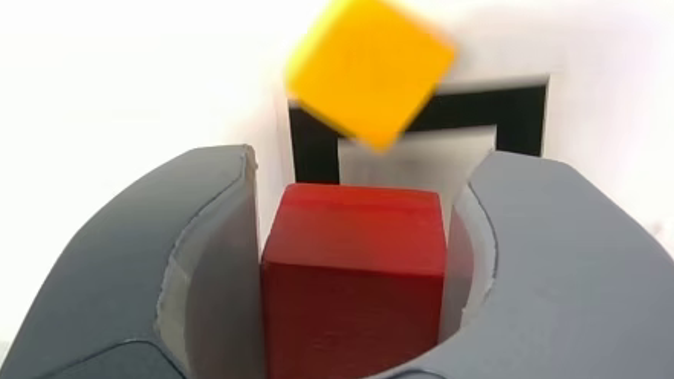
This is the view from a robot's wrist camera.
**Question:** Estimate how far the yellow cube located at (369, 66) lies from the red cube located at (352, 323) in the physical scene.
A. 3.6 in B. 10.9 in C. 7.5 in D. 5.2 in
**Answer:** A. 3.6 in

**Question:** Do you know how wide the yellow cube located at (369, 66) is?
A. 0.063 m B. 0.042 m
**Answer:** B. 0.042 m

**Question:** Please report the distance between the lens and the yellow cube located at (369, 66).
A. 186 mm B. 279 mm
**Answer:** A. 186 mm

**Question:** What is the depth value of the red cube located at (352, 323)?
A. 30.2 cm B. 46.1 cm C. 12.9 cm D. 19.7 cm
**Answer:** C. 12.9 cm

